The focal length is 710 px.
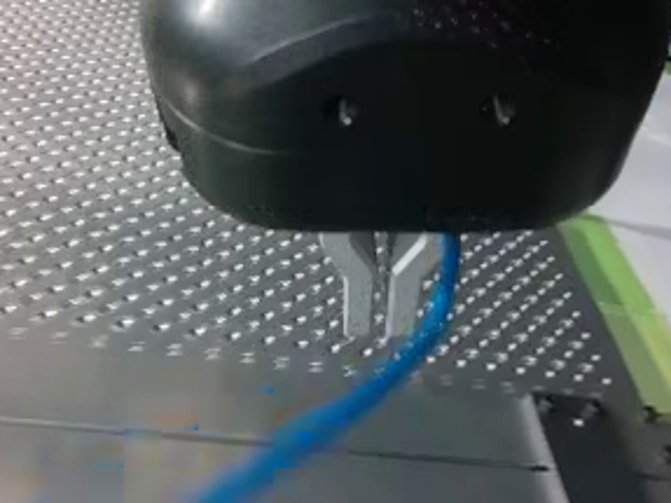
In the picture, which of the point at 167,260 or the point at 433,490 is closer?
the point at 433,490

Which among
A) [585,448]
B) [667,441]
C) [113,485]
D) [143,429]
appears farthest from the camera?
[667,441]

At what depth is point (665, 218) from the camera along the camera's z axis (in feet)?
2.15

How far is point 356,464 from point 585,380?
177 millimetres

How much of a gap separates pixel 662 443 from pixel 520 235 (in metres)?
0.20

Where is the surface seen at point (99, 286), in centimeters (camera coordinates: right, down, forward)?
(-13.5, 2.0, 40.5)

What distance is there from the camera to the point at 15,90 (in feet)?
1.77

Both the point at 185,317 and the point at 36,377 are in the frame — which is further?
the point at 185,317

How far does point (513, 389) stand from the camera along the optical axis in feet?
1.40

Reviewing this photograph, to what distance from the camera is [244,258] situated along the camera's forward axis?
458 mm

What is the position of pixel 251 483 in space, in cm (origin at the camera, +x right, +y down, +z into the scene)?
(-4.0, 11.0, 33.3)

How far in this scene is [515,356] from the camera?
0.45 m

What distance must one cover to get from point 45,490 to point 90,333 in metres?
0.10

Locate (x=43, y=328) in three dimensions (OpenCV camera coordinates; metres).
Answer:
(-0.154, 0.041, 0.372)

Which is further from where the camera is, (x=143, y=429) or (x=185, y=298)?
(x=185, y=298)

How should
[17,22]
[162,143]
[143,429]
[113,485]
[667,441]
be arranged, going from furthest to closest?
[17,22]
[162,143]
[667,441]
[143,429]
[113,485]

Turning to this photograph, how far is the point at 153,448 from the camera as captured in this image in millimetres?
333

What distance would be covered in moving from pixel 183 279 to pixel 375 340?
12.2 cm

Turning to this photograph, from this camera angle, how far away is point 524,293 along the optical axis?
1.654 feet

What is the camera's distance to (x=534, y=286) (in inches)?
20.22

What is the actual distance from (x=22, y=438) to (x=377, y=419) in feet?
0.58

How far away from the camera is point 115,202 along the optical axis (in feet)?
1.53

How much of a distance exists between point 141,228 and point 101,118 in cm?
13.2
